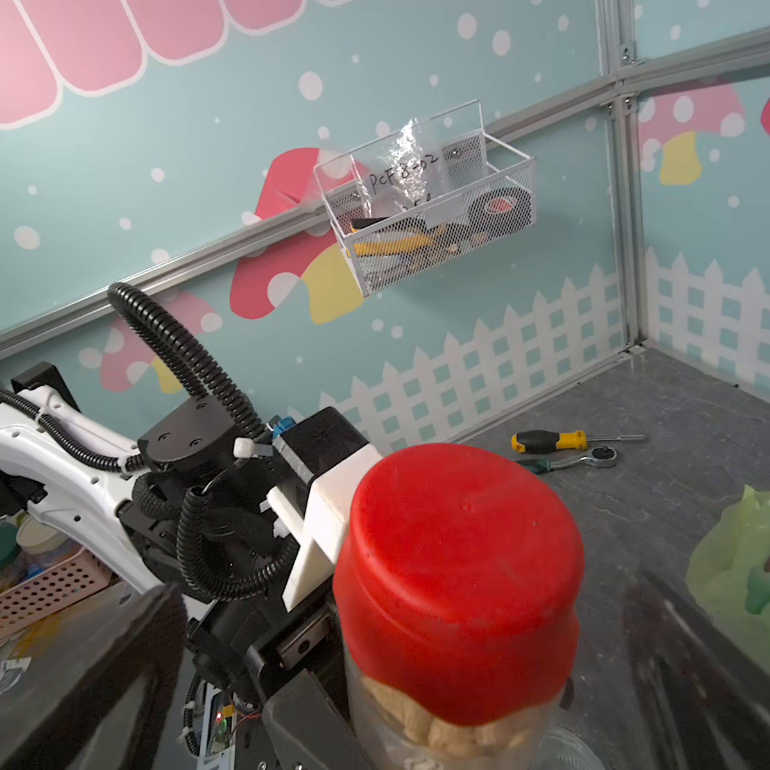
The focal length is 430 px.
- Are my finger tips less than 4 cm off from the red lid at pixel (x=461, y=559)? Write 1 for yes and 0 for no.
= 1
